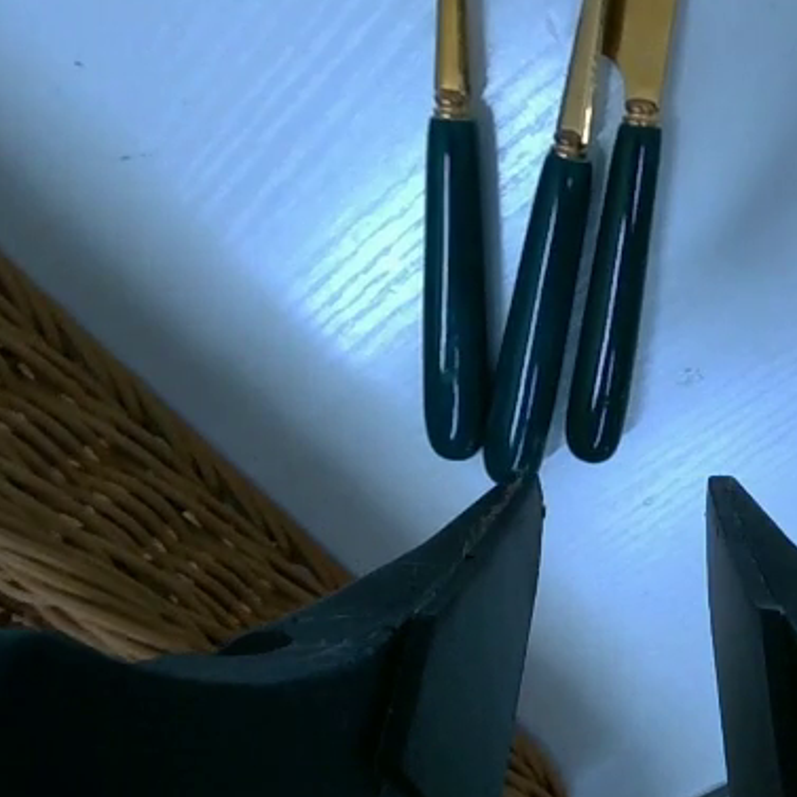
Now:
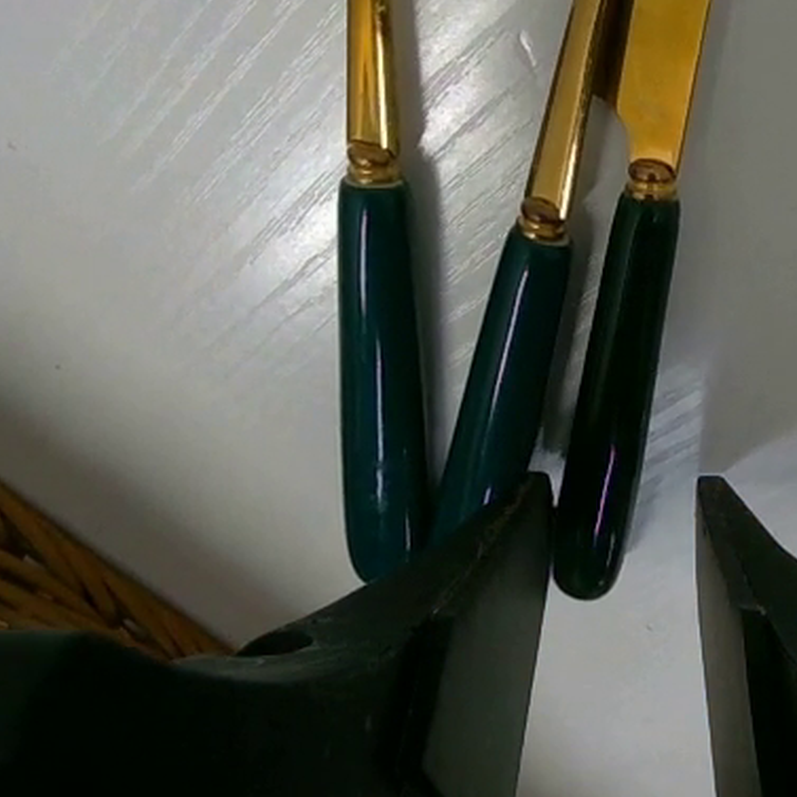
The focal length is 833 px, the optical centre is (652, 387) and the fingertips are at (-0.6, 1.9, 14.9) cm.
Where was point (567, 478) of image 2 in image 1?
[582, 349]
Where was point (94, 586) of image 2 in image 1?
[203, 463]
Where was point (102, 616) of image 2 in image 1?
[208, 488]
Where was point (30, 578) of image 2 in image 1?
[156, 448]
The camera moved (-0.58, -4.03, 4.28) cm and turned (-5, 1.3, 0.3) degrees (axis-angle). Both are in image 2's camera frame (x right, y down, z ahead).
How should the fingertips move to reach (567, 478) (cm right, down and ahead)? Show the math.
Match in image 1: (582, 349)
Lens distortion: small
With the camera's turn undone = (582, 349) rotated by (5, -1.3, -0.3) degrees = (562, 276)
Shift in y = 276 − 478 = -202 px
Pixels from centre = 276 − 387 = -111 px
Depth = (focal length × move down − pixels from centre × move ahead) / shift = (833 × (-4.03) − (-111) × 4.28) / (-202) = (-3356.99 − (-475.08)) / (-202) = -2881.91 / (-202) = 14.3 cm
Right of the camera = (x − centre x) × depth / focal length = (567 − 652) × 14.3 / 833 = -1.5 cm
Down from the camera = (y − centre y) × depth / focal length = (478 − 387) × 14.3 / 833 = 1.6 cm
Offset = (right, down, depth) − fingertips = (-1.5, 1.6, 14.3) − (-0.6, 1.9, 14.9) = (-0.9, -0.3, -0.6) cm
Between the fingers? yes
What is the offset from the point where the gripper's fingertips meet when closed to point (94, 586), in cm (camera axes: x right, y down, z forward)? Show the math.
Match in image 1: (203, 463)
Lens distortion: small
With the camera's turn undone = (203, 463) rotated by (5, -1.3, -0.3) degrees = (181, 393)
Shift in y = 393 − 586 = -193 px
Pixels from centre = 393 − 387 = 6 px
Depth = (focal length × move down − pixels from centre × move ahead) / shift = (833 × (-4.03) − 6 × 4.28) / (-193) = (-3356.99 − 25.68) / (-193) = -3382.67 / (-193) = 17.5 cm
Right of the camera ≈ -11.9 cm
Down from the camera ≈ 4.3 cm
Offset = (right, down, depth) − fingertips = (-11.9, 4.3, 17.5) − (-0.6, 1.9, 14.9) = (-11.3, 2.4, 2.6) cm
Between the fingers? no
